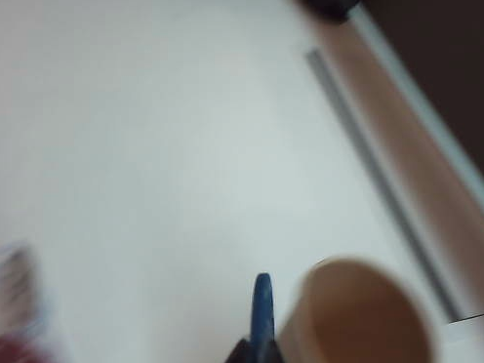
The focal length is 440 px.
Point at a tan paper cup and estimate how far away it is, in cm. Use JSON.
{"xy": [354, 341], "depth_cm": 25.4}
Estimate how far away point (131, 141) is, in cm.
34.7
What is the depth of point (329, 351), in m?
0.27
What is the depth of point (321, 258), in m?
0.35
